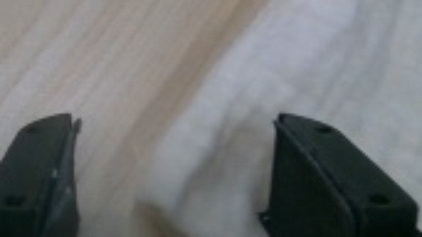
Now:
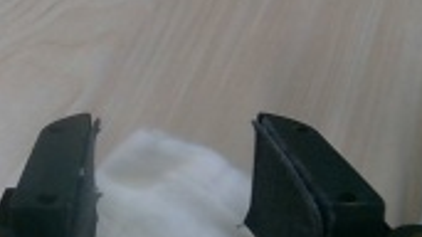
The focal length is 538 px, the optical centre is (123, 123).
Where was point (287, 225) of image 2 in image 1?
on the gripper
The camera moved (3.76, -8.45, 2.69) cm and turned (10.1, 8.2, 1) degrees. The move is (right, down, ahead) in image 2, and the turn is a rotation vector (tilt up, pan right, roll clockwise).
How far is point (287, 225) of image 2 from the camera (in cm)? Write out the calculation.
Same point in image 1: it moves with the camera, so can't triangulate
Depth by eye ~ 8.6 cm
